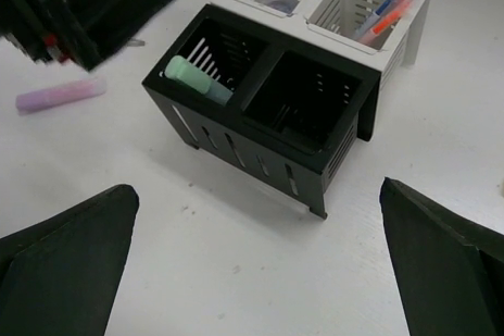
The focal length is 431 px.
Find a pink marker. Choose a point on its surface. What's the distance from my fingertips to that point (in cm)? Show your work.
Where the fingertips would meet: at (257, 191), depth ≈ 14.9 cm
Pink marker: at (58, 96), depth ≈ 54.8 cm
Ahead = object depth - fingertip depth = 54.8 - 14.9 = 39.9 cm
Right of the fingertips ≈ -26.9 cm
Down from the fingertips ≈ -6.8 cm
Distance = sqrt(ahead^2 + right^2 + down^2) = sqrt(39.9^2 + (-26.9)^2 + (-6.8)^2) = 48.6 cm
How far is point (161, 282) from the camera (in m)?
0.437
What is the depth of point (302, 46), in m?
0.385
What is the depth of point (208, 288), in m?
0.428
